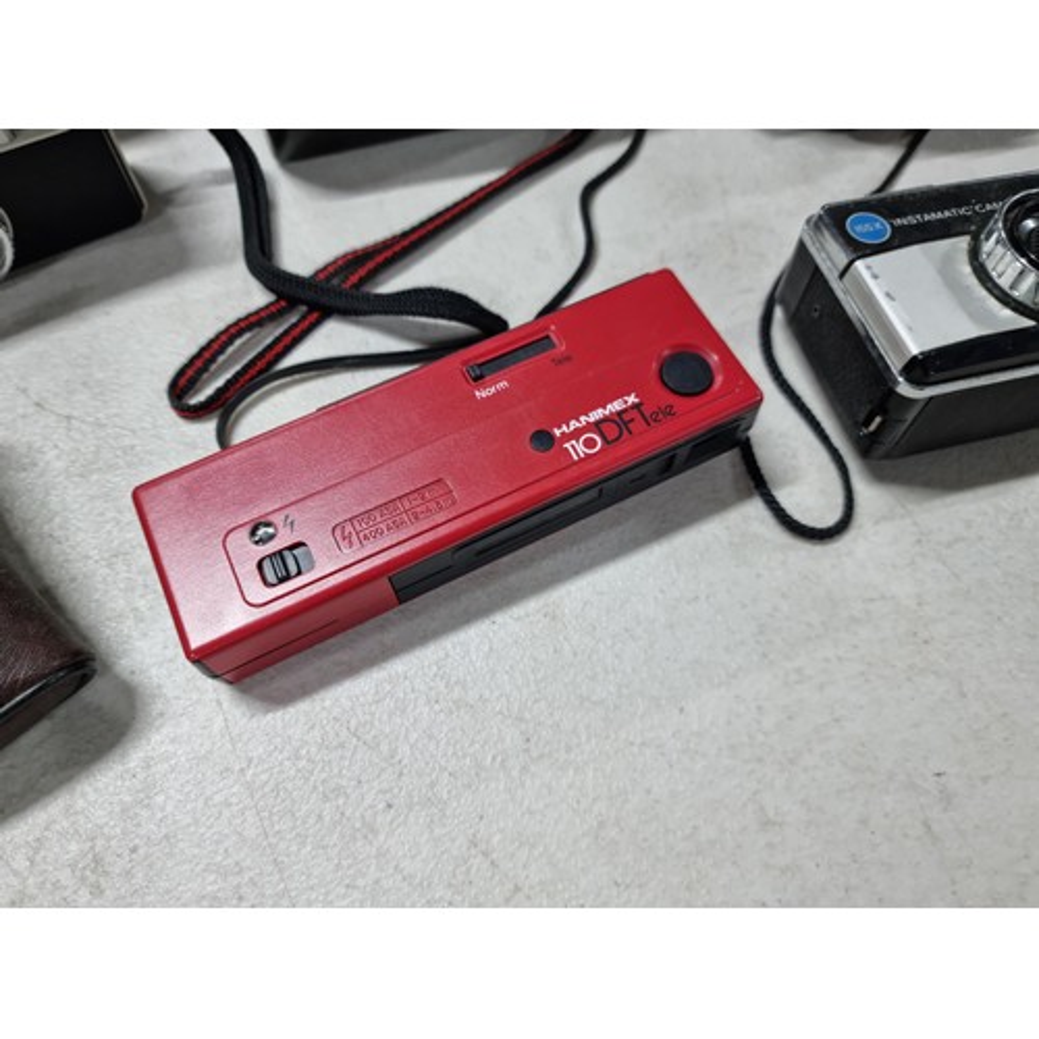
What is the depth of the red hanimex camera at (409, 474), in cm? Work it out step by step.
Edges: (165, 596), (720, 333)
Physical size ≈ 15.1 cm
Size in the image = √((720 − 165)² + (596 − 333)²) = 614 px
Focal length ≈ 920 px
Distance from the camera = focal length × physical size ÷ size in the image = 920 × 15.1 ÷ 614 = 22.6 cm
